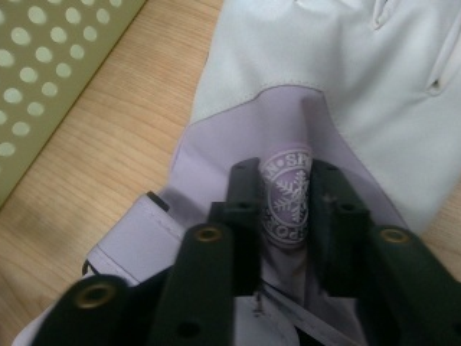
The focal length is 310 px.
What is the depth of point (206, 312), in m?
0.050
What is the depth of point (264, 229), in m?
0.094
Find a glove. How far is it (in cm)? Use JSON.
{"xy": [360, 84], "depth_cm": 11.0}
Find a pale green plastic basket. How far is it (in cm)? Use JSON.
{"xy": [30, 46], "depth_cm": 17.7}
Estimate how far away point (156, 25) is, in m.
0.223
